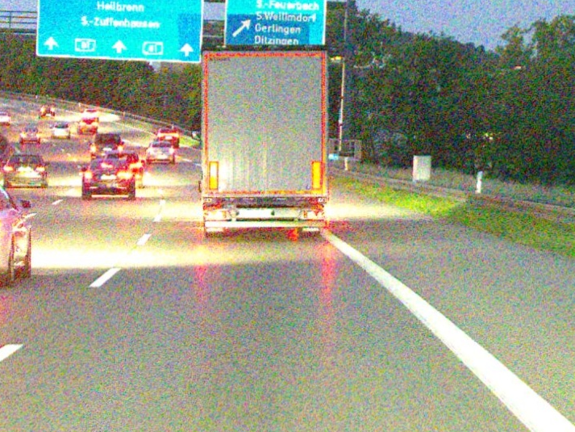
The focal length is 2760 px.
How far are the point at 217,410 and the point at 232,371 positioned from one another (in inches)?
135

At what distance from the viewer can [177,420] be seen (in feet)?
55.4

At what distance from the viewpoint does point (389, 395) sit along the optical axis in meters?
18.8

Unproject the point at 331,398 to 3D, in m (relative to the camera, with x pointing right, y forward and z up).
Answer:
(0.29, 18.43, -1.21)

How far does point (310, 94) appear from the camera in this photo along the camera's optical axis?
178ft

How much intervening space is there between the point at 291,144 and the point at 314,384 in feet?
113

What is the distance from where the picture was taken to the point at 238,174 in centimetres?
5415

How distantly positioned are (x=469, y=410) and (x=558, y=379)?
2.49 m

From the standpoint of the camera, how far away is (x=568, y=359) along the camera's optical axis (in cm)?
2247

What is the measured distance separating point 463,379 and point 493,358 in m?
2.35

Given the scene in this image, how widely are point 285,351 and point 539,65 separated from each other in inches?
1290

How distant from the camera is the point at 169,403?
18.2m

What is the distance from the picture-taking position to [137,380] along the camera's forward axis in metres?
20.0

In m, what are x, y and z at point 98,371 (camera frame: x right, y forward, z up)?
(-1.42, 20.77, -1.16)

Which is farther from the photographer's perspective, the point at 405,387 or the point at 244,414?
the point at 405,387

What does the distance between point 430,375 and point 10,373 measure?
3.15 meters

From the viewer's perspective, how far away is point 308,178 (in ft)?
178

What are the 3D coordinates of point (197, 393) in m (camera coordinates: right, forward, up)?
(-0.62, 19.00, -1.21)

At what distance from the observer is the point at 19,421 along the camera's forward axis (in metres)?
16.7
